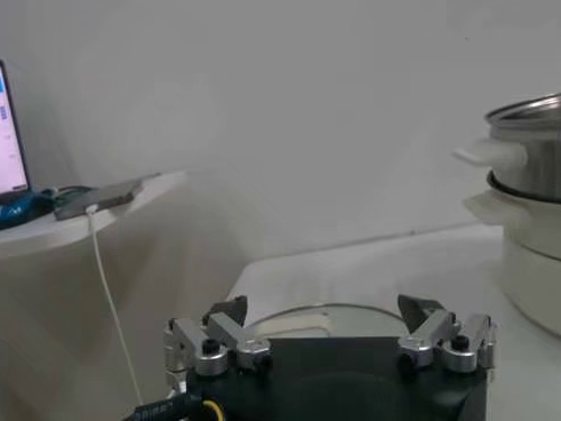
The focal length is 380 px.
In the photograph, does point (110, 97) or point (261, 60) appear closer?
point (261, 60)

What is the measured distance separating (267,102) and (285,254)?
0.971 feet

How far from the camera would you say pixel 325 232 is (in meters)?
0.740

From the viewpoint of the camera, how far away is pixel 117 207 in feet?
1.362

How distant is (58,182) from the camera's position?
0.786 meters

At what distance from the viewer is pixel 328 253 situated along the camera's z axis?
722mm

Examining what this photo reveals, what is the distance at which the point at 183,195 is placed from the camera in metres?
0.759

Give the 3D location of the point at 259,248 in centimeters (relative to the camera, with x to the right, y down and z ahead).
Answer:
(-4.1, 7.8, 77.0)

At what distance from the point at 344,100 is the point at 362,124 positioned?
0.175ft

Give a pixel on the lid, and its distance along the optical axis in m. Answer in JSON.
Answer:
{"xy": [321, 320], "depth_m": 0.490}

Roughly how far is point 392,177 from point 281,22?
33.3 centimetres

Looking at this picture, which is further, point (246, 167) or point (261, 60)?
point (246, 167)

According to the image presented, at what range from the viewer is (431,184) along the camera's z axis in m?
0.682

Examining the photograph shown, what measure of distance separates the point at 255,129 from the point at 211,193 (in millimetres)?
153

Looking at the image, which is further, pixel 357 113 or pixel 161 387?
pixel 161 387

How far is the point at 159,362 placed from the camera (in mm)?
883

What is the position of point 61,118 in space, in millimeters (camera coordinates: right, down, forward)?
(-423, -177, 750)

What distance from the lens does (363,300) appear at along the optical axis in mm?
522
